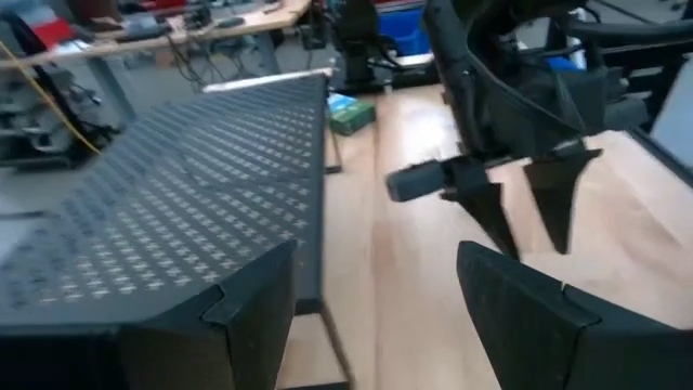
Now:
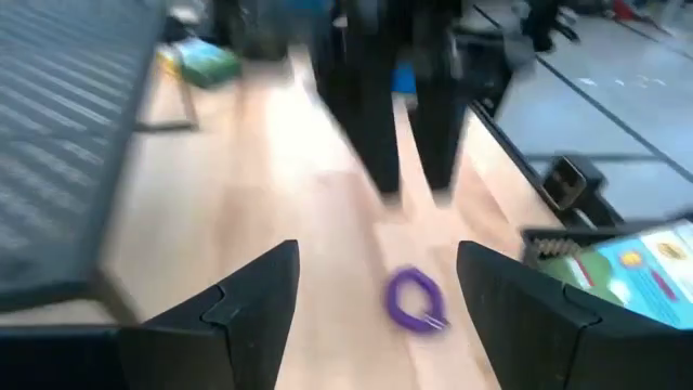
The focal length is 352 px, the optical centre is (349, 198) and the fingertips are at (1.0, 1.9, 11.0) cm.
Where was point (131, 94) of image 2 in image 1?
[319, 146]
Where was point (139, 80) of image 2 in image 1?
[321, 135]
